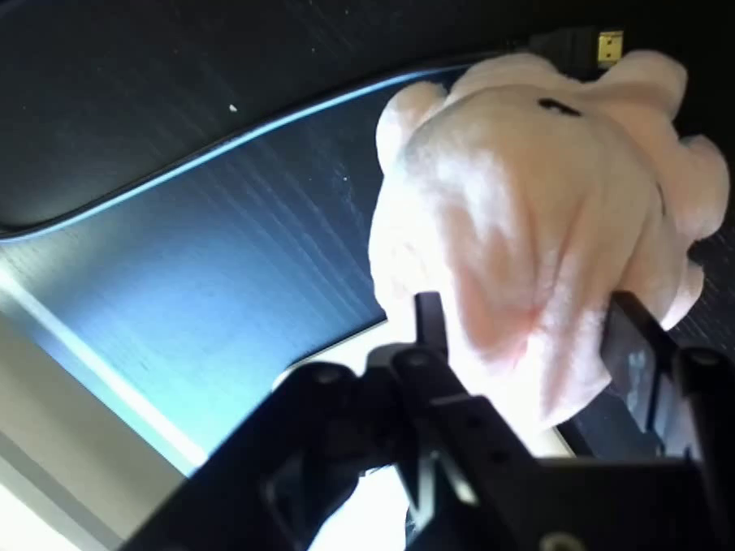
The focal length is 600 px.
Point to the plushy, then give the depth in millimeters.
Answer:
[538, 191], 160 millimeters

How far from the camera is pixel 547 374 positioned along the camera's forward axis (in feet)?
0.578

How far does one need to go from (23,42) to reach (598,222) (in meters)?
0.346

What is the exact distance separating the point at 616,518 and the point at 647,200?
11.4 cm

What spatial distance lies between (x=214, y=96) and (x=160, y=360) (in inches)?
8.43

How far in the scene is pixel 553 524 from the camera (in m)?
0.071

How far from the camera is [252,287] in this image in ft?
1.264

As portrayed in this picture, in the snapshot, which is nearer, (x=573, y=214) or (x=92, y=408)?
(x=573, y=214)

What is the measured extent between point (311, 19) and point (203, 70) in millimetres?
71

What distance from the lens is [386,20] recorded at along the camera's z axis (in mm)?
274

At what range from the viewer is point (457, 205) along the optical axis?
0.558 ft

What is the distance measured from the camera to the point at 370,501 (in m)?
0.447

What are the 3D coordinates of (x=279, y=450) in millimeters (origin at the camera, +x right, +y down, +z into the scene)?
(-14, 29, 99)

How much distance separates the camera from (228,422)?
1.509 ft

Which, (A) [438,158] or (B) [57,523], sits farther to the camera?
(B) [57,523]

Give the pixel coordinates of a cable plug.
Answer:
(587, 48)

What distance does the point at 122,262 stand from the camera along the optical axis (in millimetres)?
417

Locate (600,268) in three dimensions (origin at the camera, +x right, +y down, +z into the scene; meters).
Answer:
(0.067, -0.002, 0.165)

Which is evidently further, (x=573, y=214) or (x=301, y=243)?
(x=301, y=243)
